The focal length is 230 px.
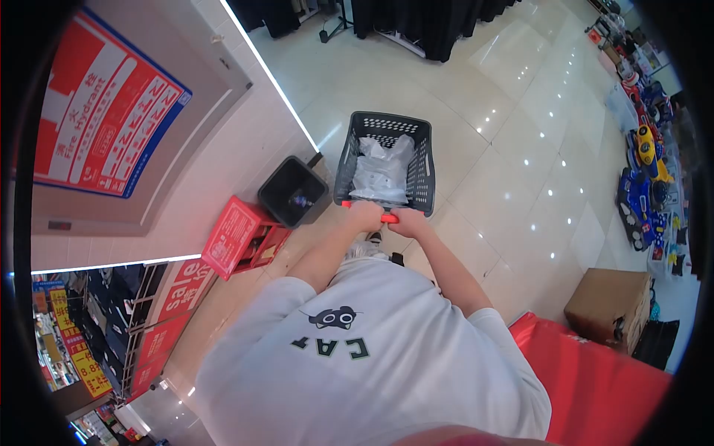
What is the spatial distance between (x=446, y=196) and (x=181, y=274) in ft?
5.778

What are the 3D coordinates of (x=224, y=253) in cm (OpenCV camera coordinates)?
(-62.8, 14.3, 93.8)

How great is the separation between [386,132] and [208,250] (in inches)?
42.98

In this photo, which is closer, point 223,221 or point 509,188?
point 223,221

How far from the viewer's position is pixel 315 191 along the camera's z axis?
139.5cm

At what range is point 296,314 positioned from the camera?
24.1cm

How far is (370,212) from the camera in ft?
1.957

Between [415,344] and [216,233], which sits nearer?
[415,344]

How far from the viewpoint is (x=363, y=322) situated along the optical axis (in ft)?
0.760

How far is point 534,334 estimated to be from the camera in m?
1.097

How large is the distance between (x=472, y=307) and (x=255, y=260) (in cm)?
114.5

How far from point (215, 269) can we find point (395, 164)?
110.5cm

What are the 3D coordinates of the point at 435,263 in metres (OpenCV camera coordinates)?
(0.167, 0.087, 0.470)

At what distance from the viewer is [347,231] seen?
0.575 m

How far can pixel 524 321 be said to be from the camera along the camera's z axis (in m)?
1.248

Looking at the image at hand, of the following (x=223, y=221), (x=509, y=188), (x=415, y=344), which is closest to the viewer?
(x=415, y=344)

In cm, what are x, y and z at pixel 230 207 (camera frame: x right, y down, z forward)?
(-58.4, -6.9, 93.0)

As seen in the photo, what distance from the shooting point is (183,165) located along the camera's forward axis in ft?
1.732

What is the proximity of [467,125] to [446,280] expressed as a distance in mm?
1511

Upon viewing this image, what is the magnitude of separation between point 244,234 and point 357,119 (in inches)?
29.82

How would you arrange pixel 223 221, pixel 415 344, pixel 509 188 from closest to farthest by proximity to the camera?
pixel 415 344, pixel 223 221, pixel 509 188

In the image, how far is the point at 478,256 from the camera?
1480mm
